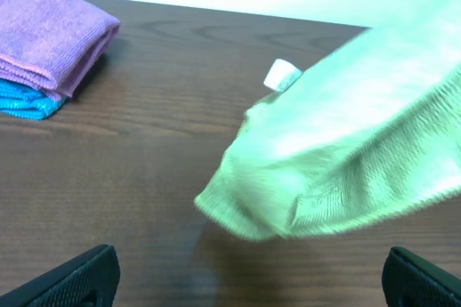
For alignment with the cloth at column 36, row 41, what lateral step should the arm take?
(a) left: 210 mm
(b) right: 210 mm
a
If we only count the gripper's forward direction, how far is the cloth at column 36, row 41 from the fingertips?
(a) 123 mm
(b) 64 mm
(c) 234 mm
c
